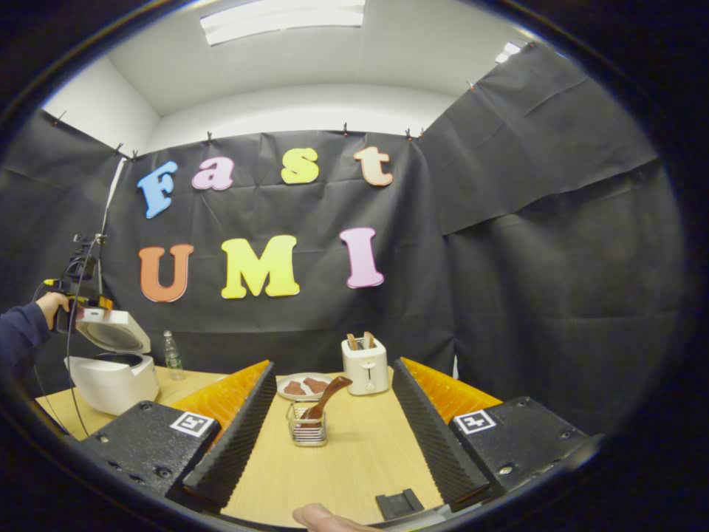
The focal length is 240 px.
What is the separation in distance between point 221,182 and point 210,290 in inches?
24.45

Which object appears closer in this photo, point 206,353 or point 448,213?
point 206,353

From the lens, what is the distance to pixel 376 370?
63.2cm

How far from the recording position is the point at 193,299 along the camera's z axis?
0.886 metres

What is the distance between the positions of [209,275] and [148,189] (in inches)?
28.09

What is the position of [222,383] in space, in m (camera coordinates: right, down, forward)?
(-0.070, 0.074, 0.101)

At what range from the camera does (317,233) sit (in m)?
1.080

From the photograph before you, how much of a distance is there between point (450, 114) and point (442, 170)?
372mm

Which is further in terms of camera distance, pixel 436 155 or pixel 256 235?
pixel 436 155

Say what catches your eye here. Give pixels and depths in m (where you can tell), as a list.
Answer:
- wooden spoon (326, 395): 0.393 m
- white rice cooker (111, 380)
- white toaster (364, 366): 0.628 m
- water bottle (172, 355)
- wire chopstick holder (306, 428)

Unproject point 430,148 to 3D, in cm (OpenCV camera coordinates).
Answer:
(45.2, -76.2, 116.6)

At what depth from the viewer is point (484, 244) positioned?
0.901m

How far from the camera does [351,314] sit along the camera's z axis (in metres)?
1.030

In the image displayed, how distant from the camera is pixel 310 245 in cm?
106.6

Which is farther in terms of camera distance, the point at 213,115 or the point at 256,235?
the point at 213,115

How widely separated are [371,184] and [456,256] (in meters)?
0.583

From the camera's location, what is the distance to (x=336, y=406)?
0.559 metres

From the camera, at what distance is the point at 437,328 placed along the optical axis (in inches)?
42.90
